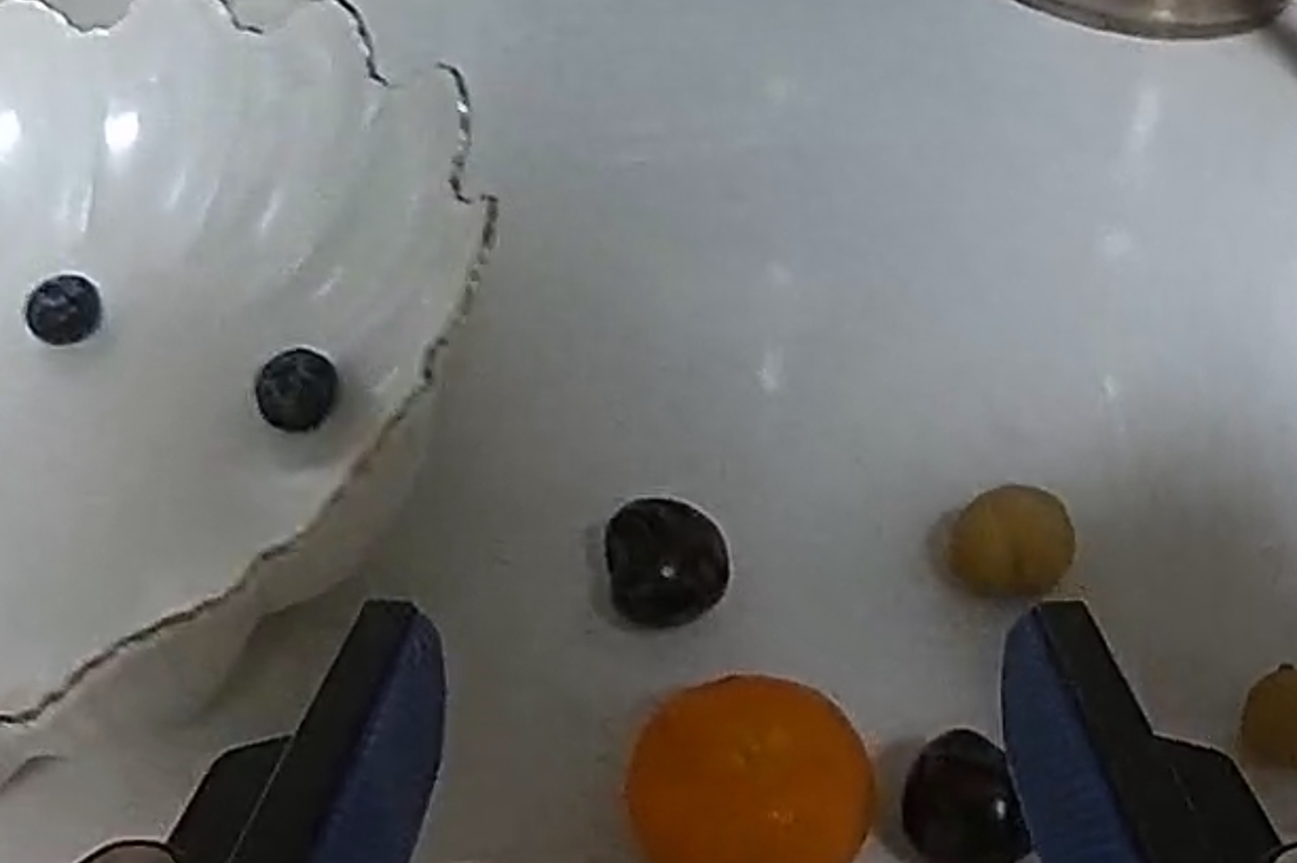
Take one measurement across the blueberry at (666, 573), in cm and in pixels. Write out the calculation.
Actual size ≈ 2.8 cm
Opposite edges: (666, 498), (666, 627)
Size in pixels = 627 - 498 = 129 px
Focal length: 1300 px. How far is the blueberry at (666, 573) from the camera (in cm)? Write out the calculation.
Distance = focal length * actual size / size in pixels = 1300 * 2.8 / 129 = 28.2 cm
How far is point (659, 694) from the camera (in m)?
0.265
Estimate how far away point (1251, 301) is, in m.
0.361
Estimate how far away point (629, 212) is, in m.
0.395
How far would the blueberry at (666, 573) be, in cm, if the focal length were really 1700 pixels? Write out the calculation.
Distance = focal length * actual size / size in pixels = 1700 * 2.8 / 129 = 36.9 cm
